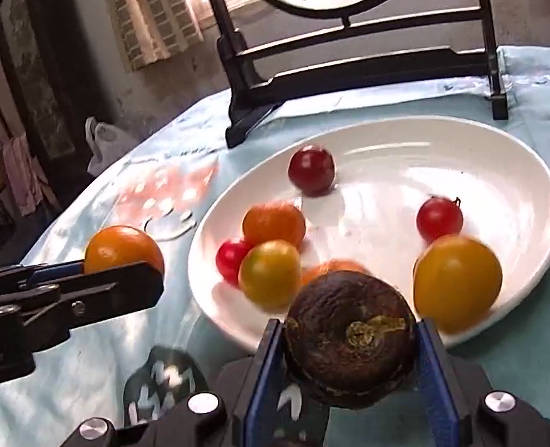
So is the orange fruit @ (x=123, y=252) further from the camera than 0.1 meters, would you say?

Yes.

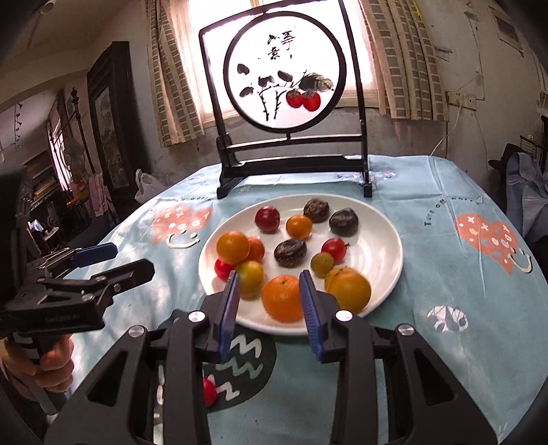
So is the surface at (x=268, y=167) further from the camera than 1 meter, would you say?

No.

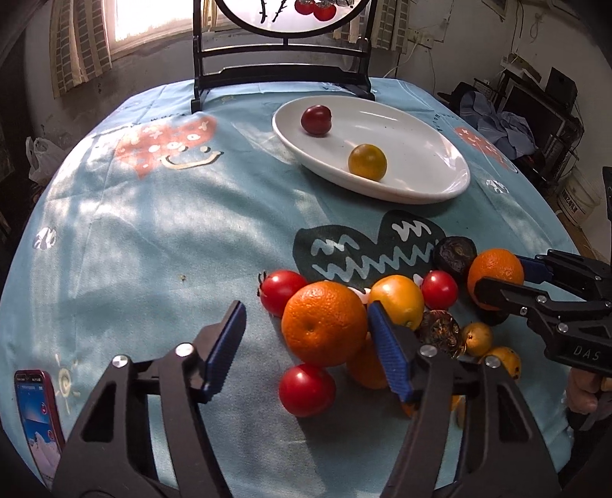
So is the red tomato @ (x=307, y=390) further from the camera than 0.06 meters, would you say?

Yes.

